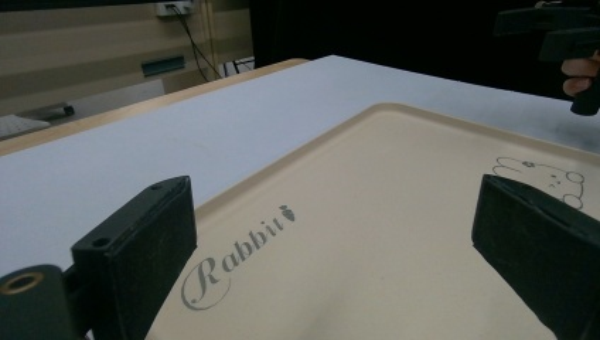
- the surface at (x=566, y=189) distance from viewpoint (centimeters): 27.1
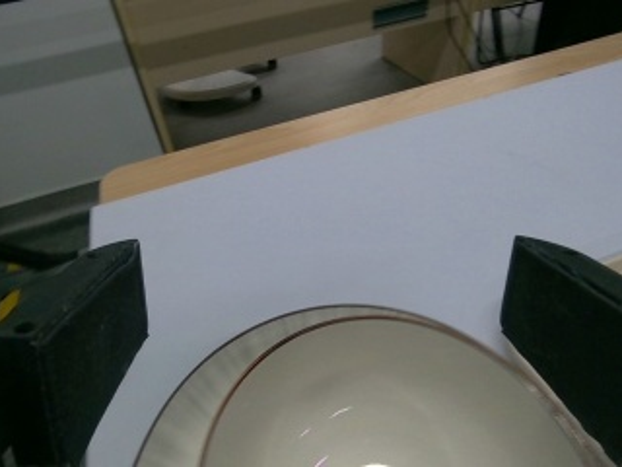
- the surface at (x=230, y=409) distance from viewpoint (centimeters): 14.9
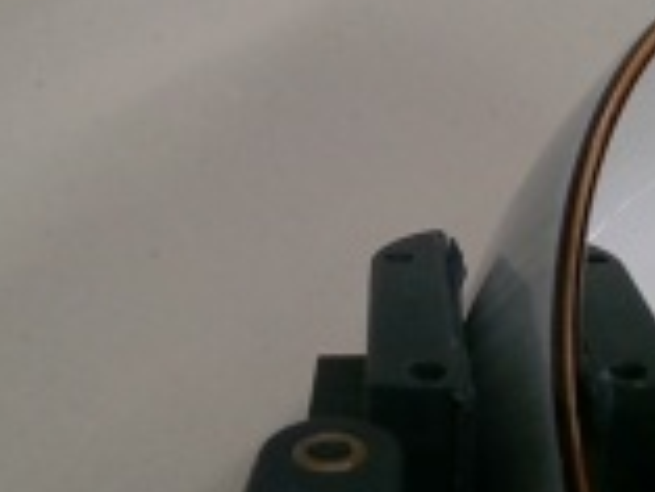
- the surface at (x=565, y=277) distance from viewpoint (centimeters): 7.5
